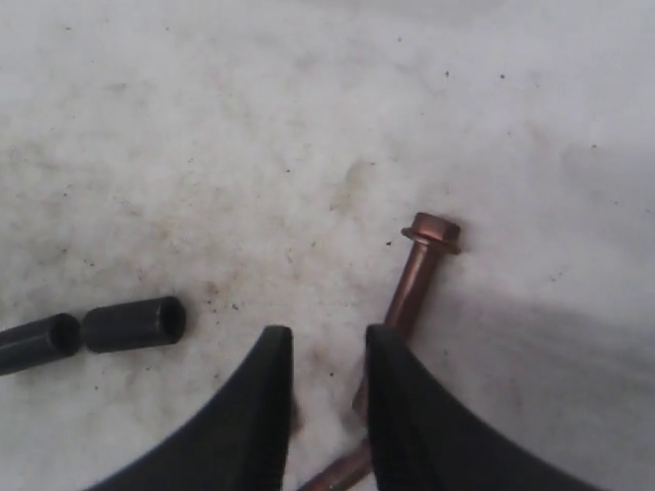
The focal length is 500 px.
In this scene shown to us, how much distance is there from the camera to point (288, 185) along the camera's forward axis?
19.0cm

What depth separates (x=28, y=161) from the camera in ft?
0.716

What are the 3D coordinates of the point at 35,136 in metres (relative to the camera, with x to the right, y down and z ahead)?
(-0.126, -0.037, 0.218)

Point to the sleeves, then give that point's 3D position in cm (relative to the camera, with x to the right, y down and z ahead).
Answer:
(134, 322), at (-7.0, 3.6, 18.3)

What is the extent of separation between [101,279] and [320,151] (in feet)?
0.340

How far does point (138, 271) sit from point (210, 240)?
0.033 m

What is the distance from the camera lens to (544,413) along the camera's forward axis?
16.3cm

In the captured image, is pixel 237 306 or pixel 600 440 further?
pixel 237 306

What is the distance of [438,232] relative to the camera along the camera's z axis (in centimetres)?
16.3

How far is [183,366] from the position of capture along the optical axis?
0.636ft

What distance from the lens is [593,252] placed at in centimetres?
16.3

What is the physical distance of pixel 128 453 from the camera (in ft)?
0.646

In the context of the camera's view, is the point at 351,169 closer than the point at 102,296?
Yes

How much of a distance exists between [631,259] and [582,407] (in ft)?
0.162

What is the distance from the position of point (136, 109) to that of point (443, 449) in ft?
0.607

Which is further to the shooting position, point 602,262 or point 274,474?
point 602,262

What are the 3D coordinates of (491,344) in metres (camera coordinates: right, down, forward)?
(0.055, 0.041, 0.168)

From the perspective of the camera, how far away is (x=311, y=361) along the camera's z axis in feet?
0.598
